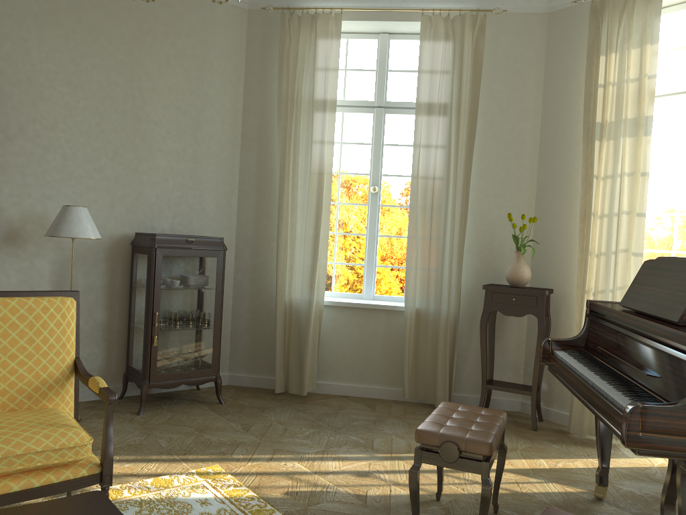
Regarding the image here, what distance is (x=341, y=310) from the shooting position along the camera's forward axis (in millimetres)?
5444

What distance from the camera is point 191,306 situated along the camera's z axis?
4744 millimetres

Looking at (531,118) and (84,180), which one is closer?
(84,180)

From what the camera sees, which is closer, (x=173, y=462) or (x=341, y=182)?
(x=173, y=462)

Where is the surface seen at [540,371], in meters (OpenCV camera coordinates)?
(1.64, 0.95, 4.94)

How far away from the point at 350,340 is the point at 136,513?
2.76 meters

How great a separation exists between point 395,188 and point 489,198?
0.91 meters

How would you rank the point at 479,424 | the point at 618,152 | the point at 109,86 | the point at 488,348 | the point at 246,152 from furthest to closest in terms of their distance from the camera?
the point at 246,152 > the point at 488,348 > the point at 109,86 > the point at 618,152 > the point at 479,424

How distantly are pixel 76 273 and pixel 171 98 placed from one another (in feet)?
5.47

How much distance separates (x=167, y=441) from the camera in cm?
400

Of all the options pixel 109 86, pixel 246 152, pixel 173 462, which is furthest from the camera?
pixel 246 152

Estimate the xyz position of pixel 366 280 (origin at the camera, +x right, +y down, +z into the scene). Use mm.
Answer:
(228, 222, 5694)

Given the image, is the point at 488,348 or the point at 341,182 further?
the point at 341,182

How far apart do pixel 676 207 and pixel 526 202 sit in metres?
1.16

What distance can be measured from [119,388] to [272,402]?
1.28 m

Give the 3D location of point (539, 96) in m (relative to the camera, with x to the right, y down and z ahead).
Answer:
(1.71, -1.40, 5.18)

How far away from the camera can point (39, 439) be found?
7.81 ft

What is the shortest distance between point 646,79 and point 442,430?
316 centimetres

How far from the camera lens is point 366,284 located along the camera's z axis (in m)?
5.70

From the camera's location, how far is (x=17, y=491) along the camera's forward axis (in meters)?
2.30

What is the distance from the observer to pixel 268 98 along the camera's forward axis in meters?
5.49

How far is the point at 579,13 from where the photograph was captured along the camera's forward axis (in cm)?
493

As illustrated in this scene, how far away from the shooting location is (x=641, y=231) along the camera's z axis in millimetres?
4294
